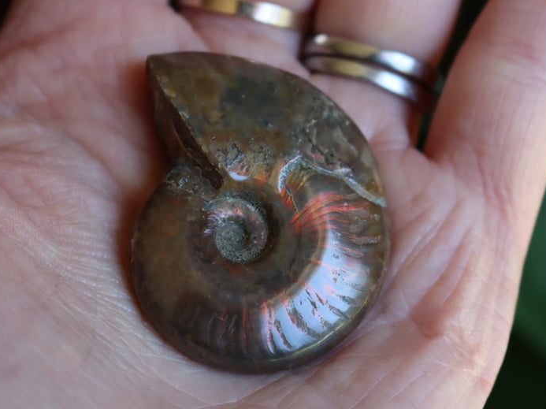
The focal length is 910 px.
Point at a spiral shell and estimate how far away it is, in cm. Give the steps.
Pixel: (257, 216)
Opposite edges: (233, 57), (278, 367)
Span in pixels = sqrt((278 - 233)^2 + (367 - 57)^2) = 313 px
Physical span: about 4.1 cm
Depth = focal length * physical span / span in pixels = 910 * 4.1 / 313 = 11.9 cm
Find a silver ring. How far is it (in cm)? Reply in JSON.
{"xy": [243, 8], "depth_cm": 14.4}
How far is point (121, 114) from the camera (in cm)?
12.9
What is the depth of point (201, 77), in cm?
12.5
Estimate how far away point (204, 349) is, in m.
0.115
